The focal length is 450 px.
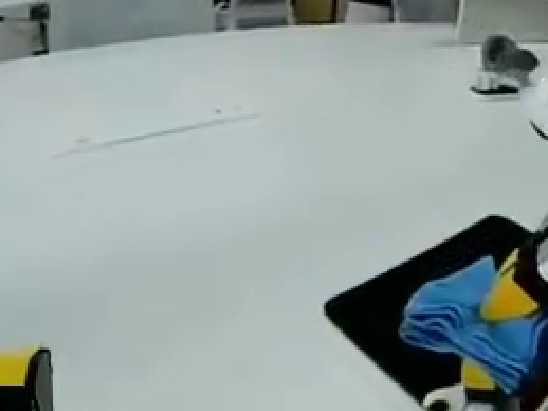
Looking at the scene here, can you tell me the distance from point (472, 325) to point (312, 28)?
1.167m

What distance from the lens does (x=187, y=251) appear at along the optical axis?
376 mm

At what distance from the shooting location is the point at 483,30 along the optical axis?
3.982 feet

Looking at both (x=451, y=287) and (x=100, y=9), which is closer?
(x=451, y=287)

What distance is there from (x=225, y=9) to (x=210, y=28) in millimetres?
1767

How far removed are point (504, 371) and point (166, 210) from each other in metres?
0.327

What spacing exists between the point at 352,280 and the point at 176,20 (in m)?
1.090

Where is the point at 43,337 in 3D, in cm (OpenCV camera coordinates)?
(-16.7, 9.7, 28.3)

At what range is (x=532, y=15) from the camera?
130.9cm

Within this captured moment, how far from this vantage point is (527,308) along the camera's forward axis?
24.2 cm

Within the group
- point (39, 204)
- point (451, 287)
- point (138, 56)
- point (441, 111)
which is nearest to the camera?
point (451, 287)

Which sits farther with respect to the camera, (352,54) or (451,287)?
(352,54)

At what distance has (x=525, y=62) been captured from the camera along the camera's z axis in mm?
845

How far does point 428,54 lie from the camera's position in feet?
3.481

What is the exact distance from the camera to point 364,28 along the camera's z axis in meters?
1.308

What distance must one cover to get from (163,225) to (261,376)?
0.190 m

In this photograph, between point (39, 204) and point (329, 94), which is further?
point (329, 94)

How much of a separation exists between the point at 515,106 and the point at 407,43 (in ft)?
1.705

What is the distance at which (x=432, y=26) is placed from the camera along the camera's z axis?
4.885ft

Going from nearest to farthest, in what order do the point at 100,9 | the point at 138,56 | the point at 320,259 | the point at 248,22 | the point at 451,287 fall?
1. the point at 451,287
2. the point at 320,259
3. the point at 138,56
4. the point at 100,9
5. the point at 248,22

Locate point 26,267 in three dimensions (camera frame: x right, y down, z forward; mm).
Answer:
(-216, 57, 346)

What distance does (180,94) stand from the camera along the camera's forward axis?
0.728m

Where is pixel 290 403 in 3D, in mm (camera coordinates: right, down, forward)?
(9, 119, 251)
